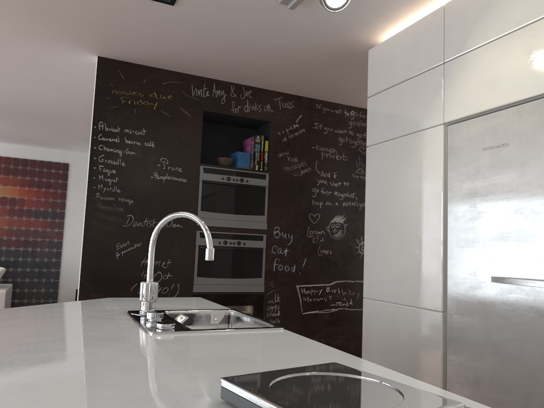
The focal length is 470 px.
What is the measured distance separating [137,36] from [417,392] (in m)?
2.88

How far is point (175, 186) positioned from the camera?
355 cm

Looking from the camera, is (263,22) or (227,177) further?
(227,177)

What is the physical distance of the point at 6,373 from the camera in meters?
1.02

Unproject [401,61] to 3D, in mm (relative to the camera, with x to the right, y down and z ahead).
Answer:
(729, -801, 2655)

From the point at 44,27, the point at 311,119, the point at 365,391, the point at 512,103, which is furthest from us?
the point at 311,119

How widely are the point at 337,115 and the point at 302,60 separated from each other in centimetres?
100

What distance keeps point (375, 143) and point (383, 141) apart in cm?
8

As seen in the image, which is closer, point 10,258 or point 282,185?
point 282,185

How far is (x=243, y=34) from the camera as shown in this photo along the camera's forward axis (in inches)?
116

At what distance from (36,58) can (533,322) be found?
3.56 metres

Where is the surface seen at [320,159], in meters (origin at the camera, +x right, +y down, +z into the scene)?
(0.42, -0.39, 4.11)

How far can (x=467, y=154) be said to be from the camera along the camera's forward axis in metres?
2.19

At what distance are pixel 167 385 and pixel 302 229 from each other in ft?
10.2

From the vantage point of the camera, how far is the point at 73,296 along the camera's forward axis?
6853mm

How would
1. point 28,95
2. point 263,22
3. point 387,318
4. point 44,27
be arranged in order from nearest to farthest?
point 387,318 < point 263,22 < point 44,27 < point 28,95

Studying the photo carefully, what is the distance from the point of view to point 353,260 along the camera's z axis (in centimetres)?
418

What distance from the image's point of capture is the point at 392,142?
2667mm

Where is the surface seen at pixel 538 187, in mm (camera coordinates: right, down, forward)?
(1047, -64, 1851)

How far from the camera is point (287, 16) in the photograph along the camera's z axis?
8.87ft

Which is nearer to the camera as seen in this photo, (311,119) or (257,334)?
(257,334)

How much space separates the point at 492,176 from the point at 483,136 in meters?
0.19

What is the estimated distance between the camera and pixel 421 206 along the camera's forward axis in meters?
2.42
